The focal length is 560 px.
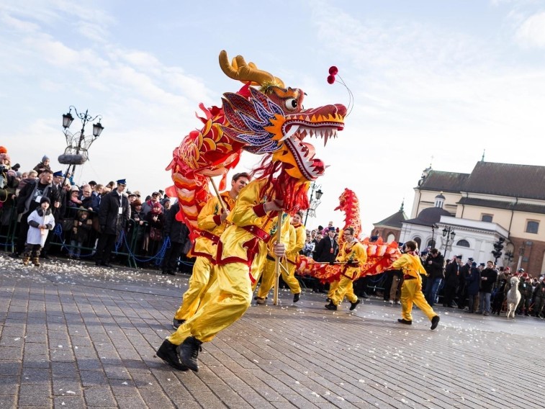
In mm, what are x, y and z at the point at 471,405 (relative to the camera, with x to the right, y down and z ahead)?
(1900, 1924, 5318)

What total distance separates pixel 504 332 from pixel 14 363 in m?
13.4

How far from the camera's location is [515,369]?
8.20 metres

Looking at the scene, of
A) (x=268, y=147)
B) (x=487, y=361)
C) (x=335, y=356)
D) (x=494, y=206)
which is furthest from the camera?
(x=494, y=206)

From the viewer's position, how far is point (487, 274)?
69.1ft

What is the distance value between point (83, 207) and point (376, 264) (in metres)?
7.19

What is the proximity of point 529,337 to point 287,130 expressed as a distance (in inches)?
477

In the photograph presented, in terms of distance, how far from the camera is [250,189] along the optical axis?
17.5 ft

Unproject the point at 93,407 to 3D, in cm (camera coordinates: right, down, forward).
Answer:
(-114, 130, 356)

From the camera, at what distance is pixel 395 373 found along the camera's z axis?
628 cm

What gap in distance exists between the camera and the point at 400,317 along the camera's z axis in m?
13.8

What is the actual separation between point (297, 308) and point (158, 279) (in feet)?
10.5

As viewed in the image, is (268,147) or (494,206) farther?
(494,206)

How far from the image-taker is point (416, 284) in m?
11.7

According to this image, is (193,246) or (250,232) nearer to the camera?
(250,232)

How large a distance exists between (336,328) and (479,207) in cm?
6923

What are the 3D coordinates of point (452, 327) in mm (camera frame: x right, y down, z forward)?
(4285, 2939, 13237)

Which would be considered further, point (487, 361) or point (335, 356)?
point (487, 361)

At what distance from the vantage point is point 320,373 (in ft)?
18.5

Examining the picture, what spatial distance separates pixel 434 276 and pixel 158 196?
9.26m

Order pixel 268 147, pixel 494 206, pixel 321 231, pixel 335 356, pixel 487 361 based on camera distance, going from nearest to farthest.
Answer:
pixel 268 147
pixel 335 356
pixel 487 361
pixel 321 231
pixel 494 206

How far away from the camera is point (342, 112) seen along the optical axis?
514cm

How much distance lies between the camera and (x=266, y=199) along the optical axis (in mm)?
5266
